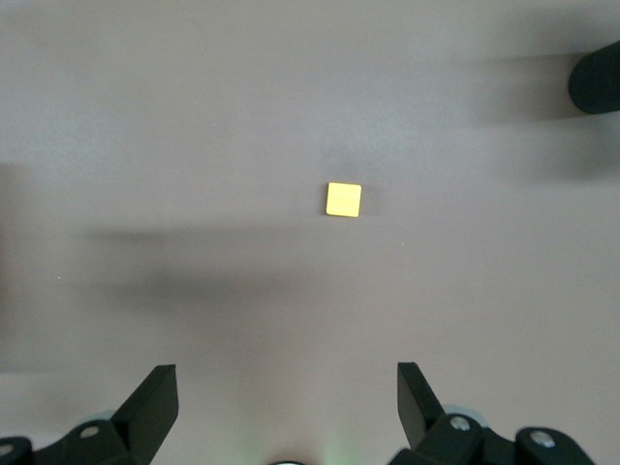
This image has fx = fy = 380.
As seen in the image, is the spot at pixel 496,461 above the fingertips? no
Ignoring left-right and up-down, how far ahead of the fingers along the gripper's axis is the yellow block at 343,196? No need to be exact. 43 cm
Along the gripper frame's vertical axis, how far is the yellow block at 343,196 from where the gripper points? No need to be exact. up 7 cm
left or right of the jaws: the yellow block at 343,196 right
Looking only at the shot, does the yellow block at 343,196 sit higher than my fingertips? yes
